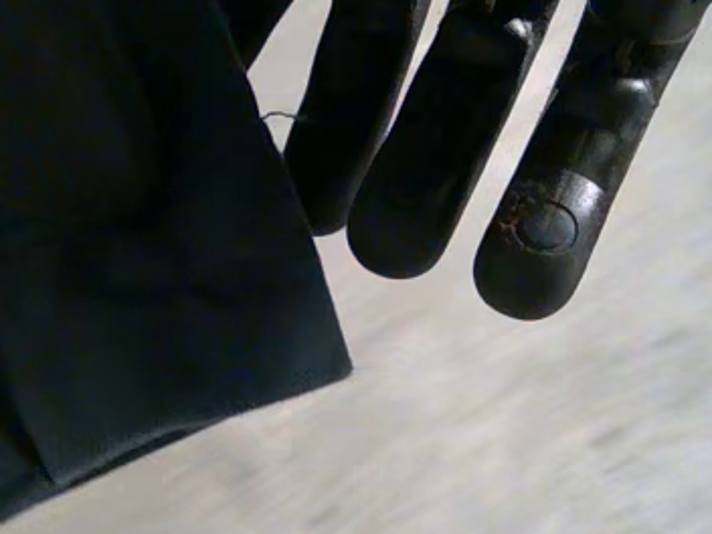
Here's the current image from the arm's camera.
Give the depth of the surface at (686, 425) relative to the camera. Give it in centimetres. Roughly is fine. 72 cm
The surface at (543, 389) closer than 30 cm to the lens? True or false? false
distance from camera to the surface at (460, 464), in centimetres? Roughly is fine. 61 cm
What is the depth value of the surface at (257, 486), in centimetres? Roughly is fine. 54 cm
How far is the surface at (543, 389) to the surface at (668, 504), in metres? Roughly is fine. 0.14 m
